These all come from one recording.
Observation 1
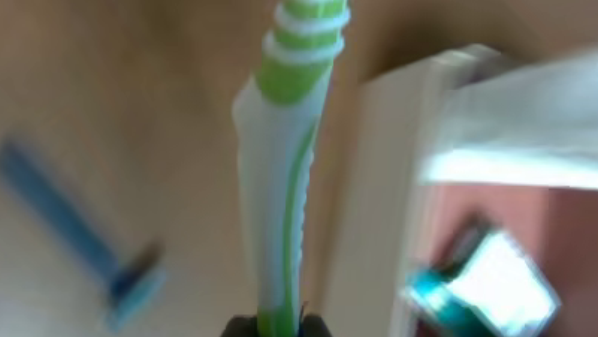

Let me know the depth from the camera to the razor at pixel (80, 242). 0.272 metres.
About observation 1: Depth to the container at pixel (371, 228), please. 0.292 metres.
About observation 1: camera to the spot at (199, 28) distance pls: 0.307 metres.
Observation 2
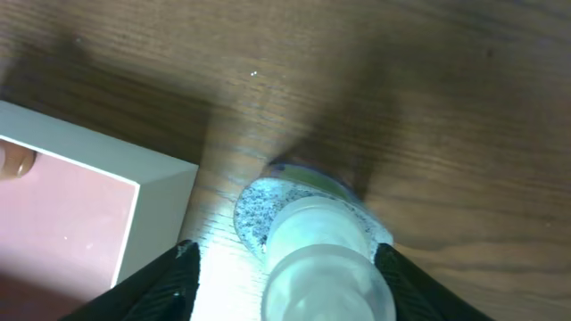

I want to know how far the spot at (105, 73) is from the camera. 0.236 metres.
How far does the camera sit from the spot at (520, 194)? 0.227 metres.
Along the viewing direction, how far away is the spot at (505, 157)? 0.226 metres.
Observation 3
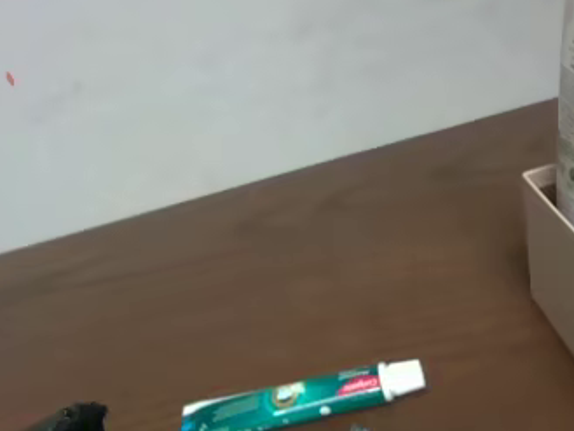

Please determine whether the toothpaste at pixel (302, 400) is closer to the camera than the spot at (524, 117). Yes.
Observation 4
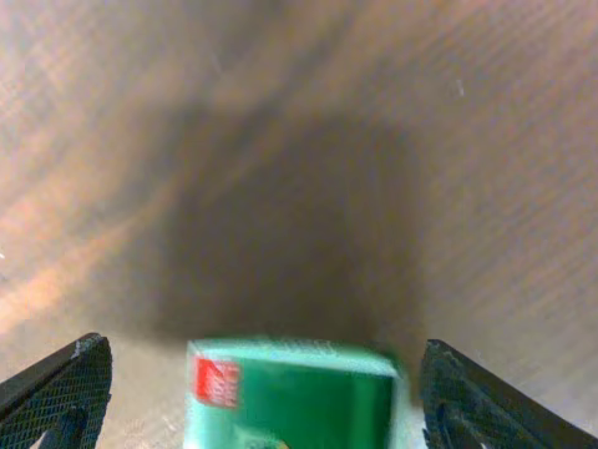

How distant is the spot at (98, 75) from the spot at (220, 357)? 0.113 metres.
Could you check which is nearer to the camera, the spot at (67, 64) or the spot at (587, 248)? The spot at (587, 248).
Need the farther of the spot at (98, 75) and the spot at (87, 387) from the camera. The spot at (98, 75).
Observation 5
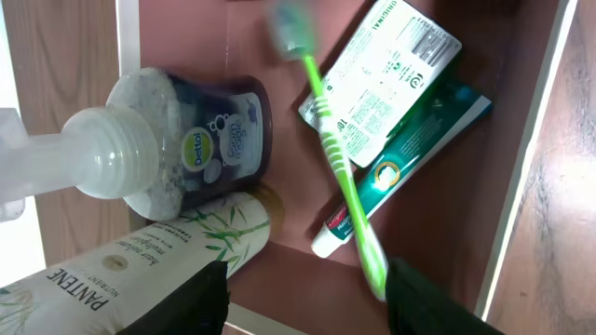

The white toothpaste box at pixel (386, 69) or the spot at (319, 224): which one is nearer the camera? The white toothpaste box at pixel (386, 69).
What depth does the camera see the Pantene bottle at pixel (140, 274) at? 0.134 metres.
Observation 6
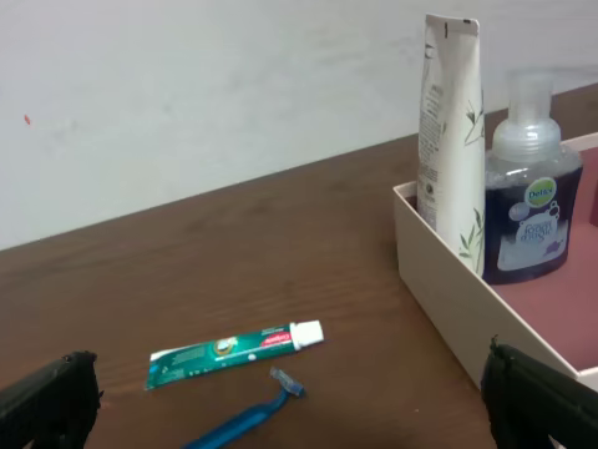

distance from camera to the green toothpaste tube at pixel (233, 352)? 0.313 metres.
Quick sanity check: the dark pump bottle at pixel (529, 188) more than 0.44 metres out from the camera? No.
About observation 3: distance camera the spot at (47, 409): 0.398 metres.
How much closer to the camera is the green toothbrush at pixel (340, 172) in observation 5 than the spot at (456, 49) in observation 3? 0.390 metres.
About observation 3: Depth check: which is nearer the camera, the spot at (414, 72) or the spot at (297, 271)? The spot at (297, 271).
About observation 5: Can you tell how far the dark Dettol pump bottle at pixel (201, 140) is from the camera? 0.160 metres.
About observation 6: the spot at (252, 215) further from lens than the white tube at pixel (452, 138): Yes.
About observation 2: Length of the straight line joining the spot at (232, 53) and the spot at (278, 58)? 0.037 metres.
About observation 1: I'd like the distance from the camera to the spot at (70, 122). 0.273 metres.
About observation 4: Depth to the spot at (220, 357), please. 0.124 metres.
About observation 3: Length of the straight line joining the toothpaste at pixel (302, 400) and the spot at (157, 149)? 0.361 metres.
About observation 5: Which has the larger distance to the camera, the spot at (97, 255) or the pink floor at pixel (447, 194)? The pink floor at pixel (447, 194).
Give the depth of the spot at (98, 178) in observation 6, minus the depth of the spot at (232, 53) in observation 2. 0.331 metres.
